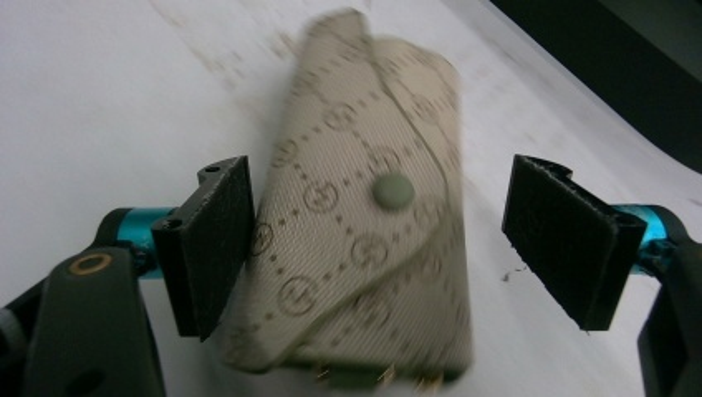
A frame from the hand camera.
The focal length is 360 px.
Question: The small beige patterned pouch at (365, 215) — depth? (in mm)
Answer: approx. 93 mm

Question: How far into the scene is the surface at (138, 153), counting from the camera? (in mm)
Answer: approx. 115 mm

Question: Please report the distance between the lens and the surface at (492, 379). (in mm)
Answer: approx. 107 mm

Question: Q: distance between the surface at (186, 113) and the small beige patterned pouch at (365, 215)? (in mm)
Answer: approx. 76 mm

Question: Report the depth value at the surface at (363, 308). (in mm)
Answer: approx. 86 mm

